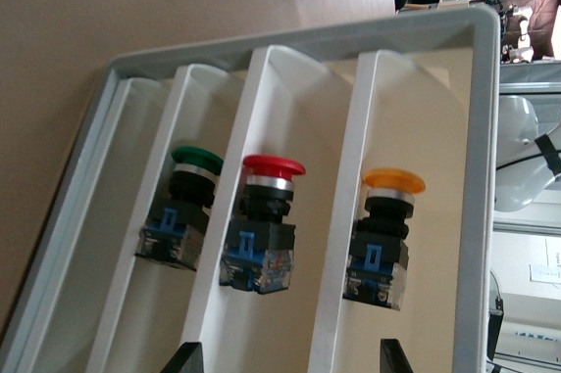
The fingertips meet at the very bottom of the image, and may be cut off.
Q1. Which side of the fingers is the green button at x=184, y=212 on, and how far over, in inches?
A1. left: 2.8 in

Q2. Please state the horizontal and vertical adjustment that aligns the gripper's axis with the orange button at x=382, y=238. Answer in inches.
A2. right: 1.8 in and up: 1.7 in

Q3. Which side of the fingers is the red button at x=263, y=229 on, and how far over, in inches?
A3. left: 0.7 in

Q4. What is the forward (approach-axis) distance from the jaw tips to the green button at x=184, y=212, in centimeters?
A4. 7.6 cm

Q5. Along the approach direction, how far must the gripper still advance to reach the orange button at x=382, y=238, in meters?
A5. 0.048 m

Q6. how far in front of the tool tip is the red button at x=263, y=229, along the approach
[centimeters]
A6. 4.8 cm

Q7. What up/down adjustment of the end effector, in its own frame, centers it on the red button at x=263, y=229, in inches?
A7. up: 1.9 in

